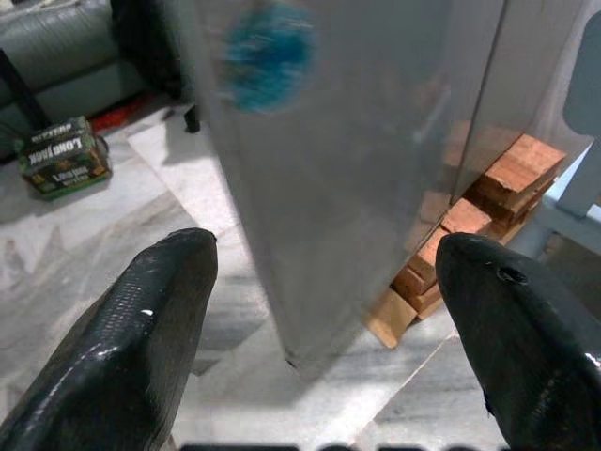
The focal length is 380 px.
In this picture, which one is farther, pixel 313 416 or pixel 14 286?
pixel 14 286

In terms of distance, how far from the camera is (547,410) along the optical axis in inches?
2.38

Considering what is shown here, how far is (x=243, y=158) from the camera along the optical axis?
0.955 ft

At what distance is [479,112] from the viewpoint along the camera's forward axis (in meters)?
0.61

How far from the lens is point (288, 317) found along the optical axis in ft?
1.67

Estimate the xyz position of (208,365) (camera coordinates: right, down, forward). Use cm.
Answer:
(-22.3, 31.7, 87.0)

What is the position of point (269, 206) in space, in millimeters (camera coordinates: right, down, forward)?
(-33, -19, 346)

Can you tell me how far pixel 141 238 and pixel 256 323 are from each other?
0.47 metres

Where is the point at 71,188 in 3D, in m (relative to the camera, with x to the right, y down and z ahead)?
(-0.809, -0.134, 1.300)

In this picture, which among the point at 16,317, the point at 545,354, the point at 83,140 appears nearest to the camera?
the point at 545,354

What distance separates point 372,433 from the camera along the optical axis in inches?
29.24

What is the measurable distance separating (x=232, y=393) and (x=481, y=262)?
0.85 m

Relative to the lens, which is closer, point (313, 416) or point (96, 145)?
point (313, 416)

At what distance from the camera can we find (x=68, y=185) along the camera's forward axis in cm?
129.0

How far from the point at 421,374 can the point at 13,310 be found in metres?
1.07

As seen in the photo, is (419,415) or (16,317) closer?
(419,415)

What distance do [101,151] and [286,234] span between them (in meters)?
1.22

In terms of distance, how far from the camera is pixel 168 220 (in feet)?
3.82

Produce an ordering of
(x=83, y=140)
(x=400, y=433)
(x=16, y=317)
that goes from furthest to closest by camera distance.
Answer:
(x=83, y=140), (x=16, y=317), (x=400, y=433)

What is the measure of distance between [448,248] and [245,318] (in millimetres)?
878

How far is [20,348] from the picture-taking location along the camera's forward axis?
954 mm

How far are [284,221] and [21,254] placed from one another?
1152 millimetres

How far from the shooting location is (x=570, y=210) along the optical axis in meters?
0.65
